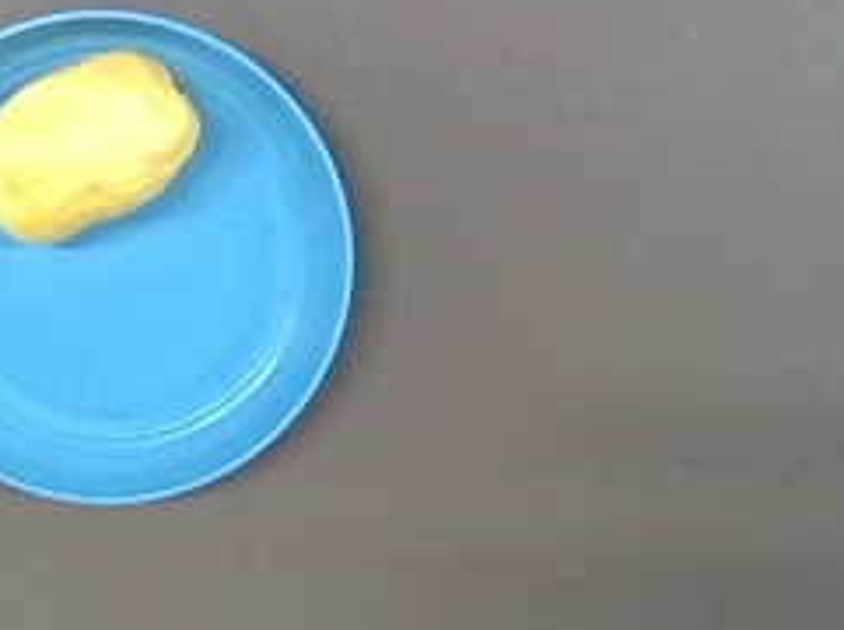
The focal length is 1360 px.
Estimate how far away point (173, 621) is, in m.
0.577
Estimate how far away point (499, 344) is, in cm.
56.6
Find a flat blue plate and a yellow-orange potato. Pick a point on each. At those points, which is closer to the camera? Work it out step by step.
Flat blue plate: at (169, 379), depth ≈ 56.2 cm
Yellow-orange potato: at (85, 145), depth ≈ 51.0 cm
Depths: 51.0 < 56.2
Closer: yellow-orange potato
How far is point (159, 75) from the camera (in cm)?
52.2
